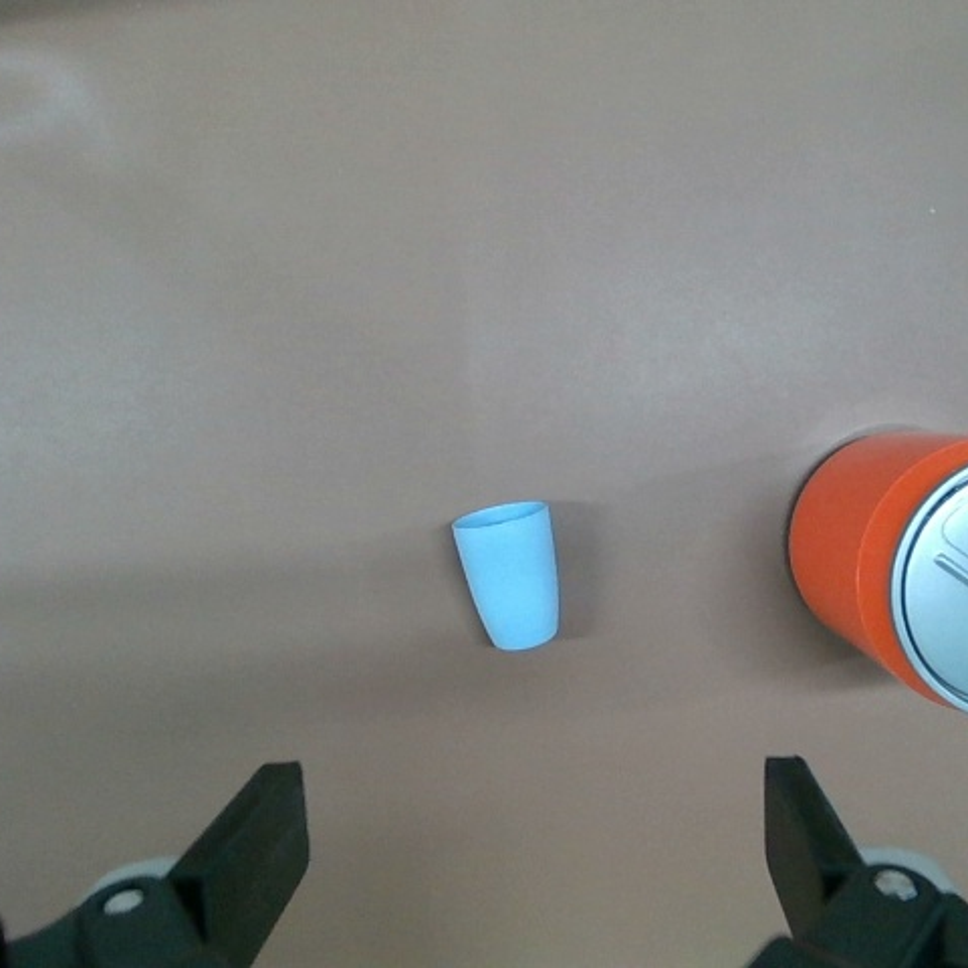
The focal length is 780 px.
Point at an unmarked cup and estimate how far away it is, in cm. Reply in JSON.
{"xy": [505, 543], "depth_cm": 60.2}
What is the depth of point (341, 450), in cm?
65.2
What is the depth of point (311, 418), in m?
0.649
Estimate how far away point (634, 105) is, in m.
0.621
